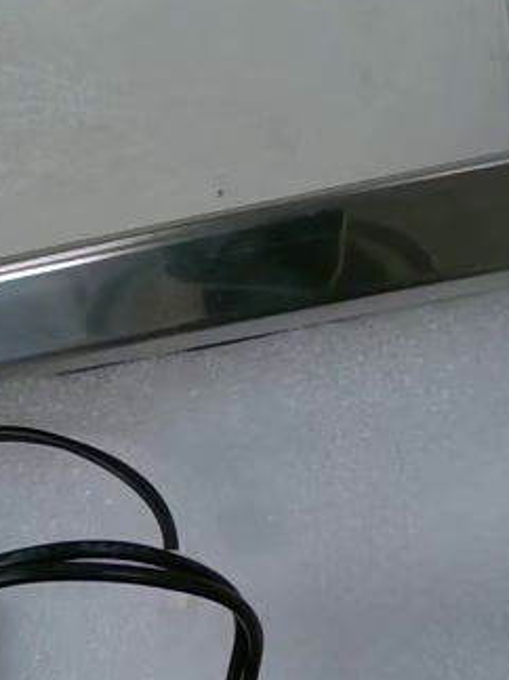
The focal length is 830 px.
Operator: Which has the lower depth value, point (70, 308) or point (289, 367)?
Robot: point (70, 308)
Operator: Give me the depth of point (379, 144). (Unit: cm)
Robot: approx. 12 centimetres
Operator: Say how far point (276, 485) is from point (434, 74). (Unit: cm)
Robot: approx. 6 centimetres
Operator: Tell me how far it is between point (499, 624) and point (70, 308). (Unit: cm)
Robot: approx. 9 centimetres
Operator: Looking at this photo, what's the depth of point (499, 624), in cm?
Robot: approx. 14 centimetres
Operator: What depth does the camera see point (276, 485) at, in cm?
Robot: approx. 13 centimetres
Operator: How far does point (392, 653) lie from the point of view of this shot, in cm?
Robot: approx. 14 centimetres
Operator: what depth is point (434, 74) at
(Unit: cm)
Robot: approx. 12 centimetres
